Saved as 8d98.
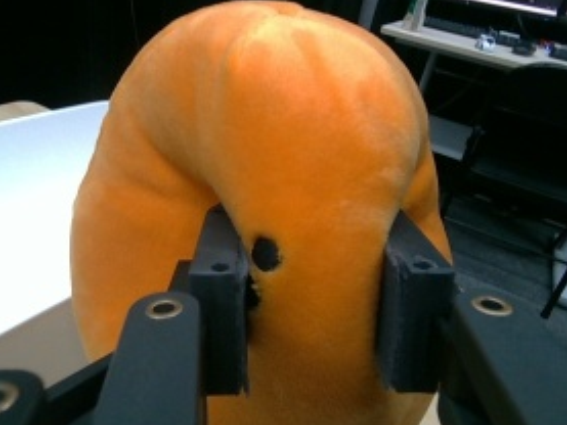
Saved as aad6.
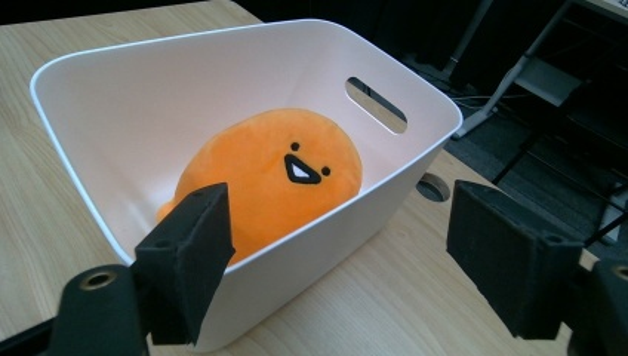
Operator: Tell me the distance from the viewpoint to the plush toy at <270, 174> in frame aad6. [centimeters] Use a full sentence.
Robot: The plush toy at <270, 174> in frame aad6 appears at a camera distance of 20.6 centimetres.
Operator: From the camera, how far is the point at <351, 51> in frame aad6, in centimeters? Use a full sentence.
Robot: The point at <351, 51> in frame aad6 is at a depth of 31.3 centimetres.
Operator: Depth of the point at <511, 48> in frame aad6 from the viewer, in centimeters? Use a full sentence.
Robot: By my estimate, the point at <511, 48> in frame aad6 is 167.6 centimetres from the camera.
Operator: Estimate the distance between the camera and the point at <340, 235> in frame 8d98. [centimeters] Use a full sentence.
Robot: From where the picture was taken, the point at <340, 235> in frame 8d98 is about 7.6 centimetres away.
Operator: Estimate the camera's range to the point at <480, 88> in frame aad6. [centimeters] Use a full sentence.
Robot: Seen from the camera, the point at <480, 88> in frame aad6 lies at a depth of 187.4 centimetres.
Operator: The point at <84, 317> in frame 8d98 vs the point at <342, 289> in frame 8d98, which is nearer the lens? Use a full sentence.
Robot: Weighing the point at <84, 317> in frame 8d98 against the point at <342, 289> in frame 8d98 for camera distance, the nearer is the point at <342, 289> in frame 8d98.
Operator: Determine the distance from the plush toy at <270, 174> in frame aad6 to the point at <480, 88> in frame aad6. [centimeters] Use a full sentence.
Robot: The Euclidean distance from the plush toy at <270, 174> in frame aad6 to the point at <480, 88> in frame aad6 measures 201.6 centimetres.
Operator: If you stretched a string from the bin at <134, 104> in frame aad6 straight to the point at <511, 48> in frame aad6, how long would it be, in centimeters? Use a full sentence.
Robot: The direct distance between the bin at <134, 104> in frame aad6 and the point at <511, 48> in frame aad6 works out to 195.5 centimetres.
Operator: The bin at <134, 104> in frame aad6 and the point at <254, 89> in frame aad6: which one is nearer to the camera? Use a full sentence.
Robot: Comparing how far the bin at <134, 104> in frame aad6 and the point at <254, 89> in frame aad6 are from the camera, the nearer is the bin at <134, 104> in frame aad6.
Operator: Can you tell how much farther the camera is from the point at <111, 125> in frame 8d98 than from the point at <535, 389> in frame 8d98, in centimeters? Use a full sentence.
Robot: With the point at <535, 389> in frame 8d98 set to zero depth, the point at <111, 125> in frame 8d98 sits at 4.3 centimetres.
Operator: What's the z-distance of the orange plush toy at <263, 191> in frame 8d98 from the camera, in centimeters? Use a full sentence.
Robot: The estimated depth of the orange plush toy at <263, 191> in frame 8d98 from the camera is 7.6 centimetres.
